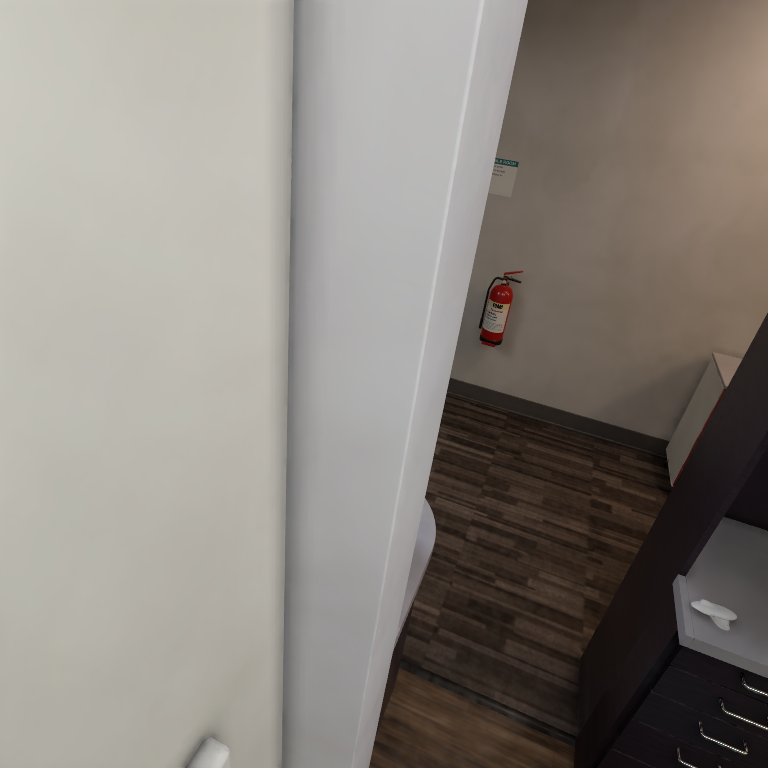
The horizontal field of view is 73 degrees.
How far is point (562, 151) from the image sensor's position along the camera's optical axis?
2904mm

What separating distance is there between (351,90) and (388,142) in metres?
0.043

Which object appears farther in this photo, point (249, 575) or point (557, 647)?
point (557, 647)

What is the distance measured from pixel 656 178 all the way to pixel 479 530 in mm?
2122

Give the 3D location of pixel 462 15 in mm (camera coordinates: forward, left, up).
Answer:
(323, -49, 230)

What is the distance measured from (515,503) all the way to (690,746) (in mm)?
1534

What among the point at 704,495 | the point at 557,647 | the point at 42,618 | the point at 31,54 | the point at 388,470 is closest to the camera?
the point at 31,54

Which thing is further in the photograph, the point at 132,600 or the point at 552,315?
the point at 552,315

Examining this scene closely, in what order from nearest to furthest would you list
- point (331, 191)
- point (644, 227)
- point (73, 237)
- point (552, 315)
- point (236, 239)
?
1. point (73, 237)
2. point (236, 239)
3. point (331, 191)
4. point (644, 227)
5. point (552, 315)

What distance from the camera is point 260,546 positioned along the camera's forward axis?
1.853 ft

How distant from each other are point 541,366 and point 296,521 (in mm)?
3163

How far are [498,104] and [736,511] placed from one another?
5.539ft

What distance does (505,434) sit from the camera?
352.9 cm

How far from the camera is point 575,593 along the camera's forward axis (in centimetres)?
247.9

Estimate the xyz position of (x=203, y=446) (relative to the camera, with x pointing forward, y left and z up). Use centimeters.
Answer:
(40.4, 14.1, -4.9)

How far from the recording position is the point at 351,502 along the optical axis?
0.561 meters

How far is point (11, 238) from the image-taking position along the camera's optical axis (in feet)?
0.723

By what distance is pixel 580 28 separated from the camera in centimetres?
262.7

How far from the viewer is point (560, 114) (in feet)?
9.276

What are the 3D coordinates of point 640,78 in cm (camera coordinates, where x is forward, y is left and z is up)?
(263.0, -130.3, 155.1)

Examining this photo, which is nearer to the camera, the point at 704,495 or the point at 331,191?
the point at 331,191

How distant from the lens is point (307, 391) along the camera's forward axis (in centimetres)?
51.1

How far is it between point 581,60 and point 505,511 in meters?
2.425
